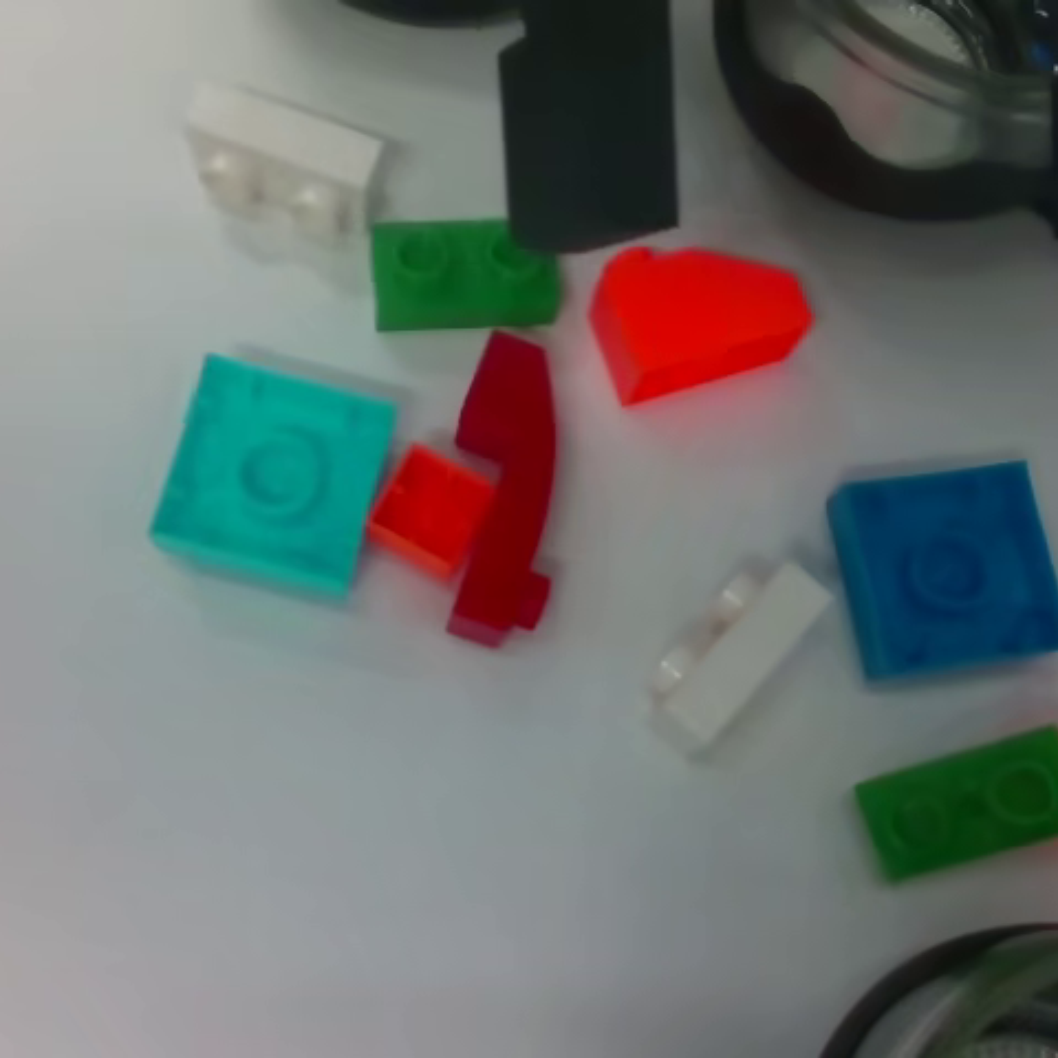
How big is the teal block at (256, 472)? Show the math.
Real span: about 3.1 cm
Opposite edges: (176, 451), (372, 503)
Span in the image = sqrt((372 - 176)^2 + (503 - 451)^2) = 203 px
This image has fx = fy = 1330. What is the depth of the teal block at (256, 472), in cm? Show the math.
Distance = focal length * real span / span in the image = 1330 * 3.1 / 203 = 20.3 cm
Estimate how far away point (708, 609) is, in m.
0.22
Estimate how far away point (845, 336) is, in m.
0.23
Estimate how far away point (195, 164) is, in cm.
22.3
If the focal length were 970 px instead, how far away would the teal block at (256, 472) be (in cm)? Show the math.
Distance = focal length * real span / span in the image = 970 * 3.1 / 203 = 14.8 cm
